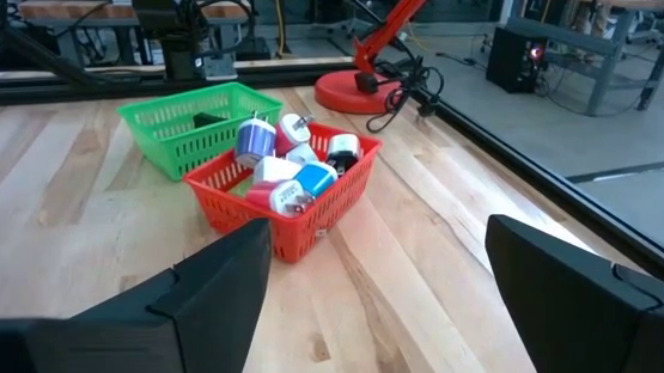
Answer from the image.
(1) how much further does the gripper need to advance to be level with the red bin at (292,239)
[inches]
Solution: 6.1
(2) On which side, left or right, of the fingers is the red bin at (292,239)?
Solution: left
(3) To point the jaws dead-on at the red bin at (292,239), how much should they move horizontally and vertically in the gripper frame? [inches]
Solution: left: 2.2, down: 3.6
